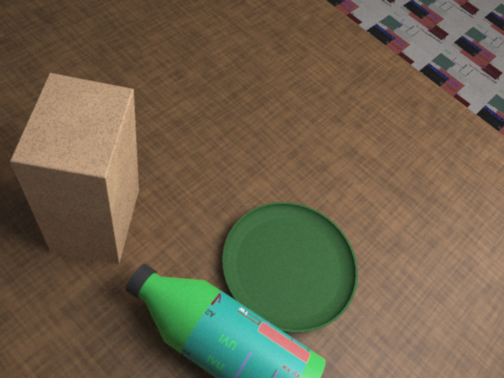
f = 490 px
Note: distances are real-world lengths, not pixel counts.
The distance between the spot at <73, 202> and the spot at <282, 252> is 0.23 m.
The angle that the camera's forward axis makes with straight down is 32°.
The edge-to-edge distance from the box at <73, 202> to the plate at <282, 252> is 0.10 m.
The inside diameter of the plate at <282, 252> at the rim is 0.14 m.
